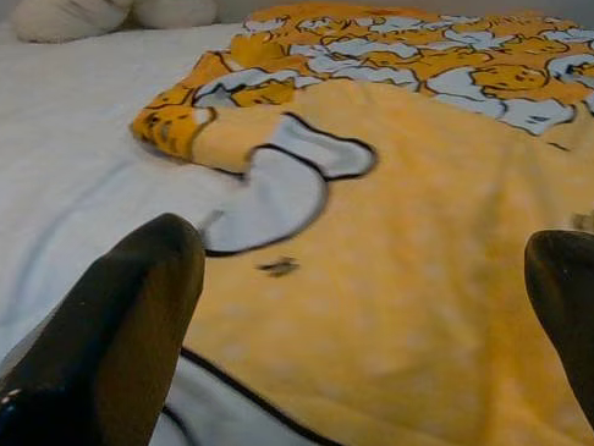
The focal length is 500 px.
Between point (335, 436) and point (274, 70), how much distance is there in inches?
24.33

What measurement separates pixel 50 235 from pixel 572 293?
0.405m

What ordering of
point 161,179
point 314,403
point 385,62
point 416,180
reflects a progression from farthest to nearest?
point 385,62 > point 161,179 > point 416,180 > point 314,403

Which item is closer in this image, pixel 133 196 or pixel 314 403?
pixel 314 403

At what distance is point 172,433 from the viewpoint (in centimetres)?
27.6

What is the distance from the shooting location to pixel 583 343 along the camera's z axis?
82 millimetres

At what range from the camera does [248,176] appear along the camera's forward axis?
0.384 metres

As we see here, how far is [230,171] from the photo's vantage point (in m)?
0.464

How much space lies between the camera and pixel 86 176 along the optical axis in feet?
1.626

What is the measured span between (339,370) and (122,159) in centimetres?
35.7

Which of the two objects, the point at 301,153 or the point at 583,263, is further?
the point at 301,153

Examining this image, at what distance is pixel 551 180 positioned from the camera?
0.991ft

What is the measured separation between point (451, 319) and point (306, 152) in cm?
17.7

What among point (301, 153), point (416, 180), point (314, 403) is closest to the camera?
point (314, 403)

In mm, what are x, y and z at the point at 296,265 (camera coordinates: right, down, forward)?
(0, 27, 314)

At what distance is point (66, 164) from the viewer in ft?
1.730

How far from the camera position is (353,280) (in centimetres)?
29.7

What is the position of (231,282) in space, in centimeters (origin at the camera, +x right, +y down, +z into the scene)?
(-4.0, 3.7, 31.2)

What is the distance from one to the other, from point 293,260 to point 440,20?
1.001 m

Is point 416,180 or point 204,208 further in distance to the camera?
point 204,208

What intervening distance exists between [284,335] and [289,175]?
13.5 centimetres

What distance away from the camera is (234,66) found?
789 millimetres

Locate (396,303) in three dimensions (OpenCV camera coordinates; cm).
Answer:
(5.7, 4.6, 28.2)
